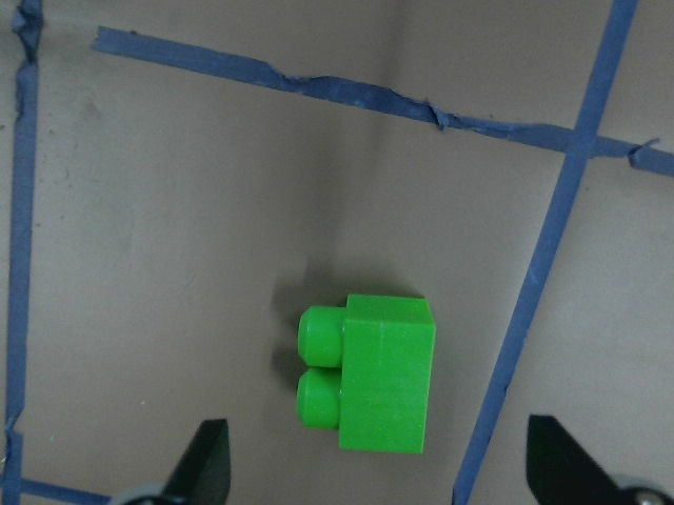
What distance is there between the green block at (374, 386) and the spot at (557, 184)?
11.8 cm
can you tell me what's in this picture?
a green toy block with two round studs sits on a grayish-tan surface marked with strips of blue tape, with dark gripper fingers at the bottom edge.
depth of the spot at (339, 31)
20.0 cm
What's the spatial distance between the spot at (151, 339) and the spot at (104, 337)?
2.3 cm
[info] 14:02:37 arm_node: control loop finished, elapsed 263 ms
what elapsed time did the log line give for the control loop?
the log line gave an elapsed time of 263 ms.
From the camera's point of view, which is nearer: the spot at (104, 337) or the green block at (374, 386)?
the green block at (374, 386)
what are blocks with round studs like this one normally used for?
building things and playing
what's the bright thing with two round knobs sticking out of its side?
it's a green toy building block.
